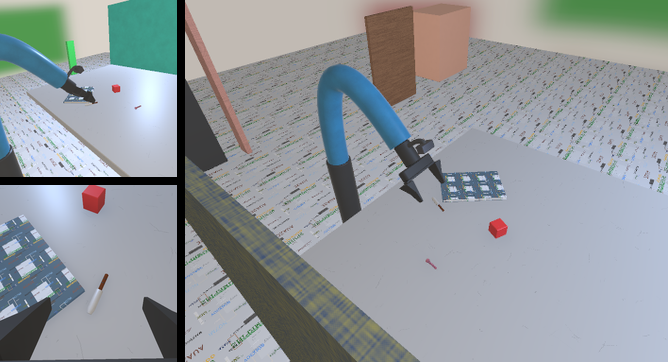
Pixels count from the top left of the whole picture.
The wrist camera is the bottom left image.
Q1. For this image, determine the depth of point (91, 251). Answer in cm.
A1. about 21.6 cm

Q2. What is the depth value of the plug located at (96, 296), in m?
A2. about 0.170 m

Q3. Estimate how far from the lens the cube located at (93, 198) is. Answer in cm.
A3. about 22.5 cm

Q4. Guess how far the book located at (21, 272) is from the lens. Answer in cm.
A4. about 19.5 cm

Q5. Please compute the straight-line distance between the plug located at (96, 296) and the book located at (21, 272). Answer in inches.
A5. about 4.9 in

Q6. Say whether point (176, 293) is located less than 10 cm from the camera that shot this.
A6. no

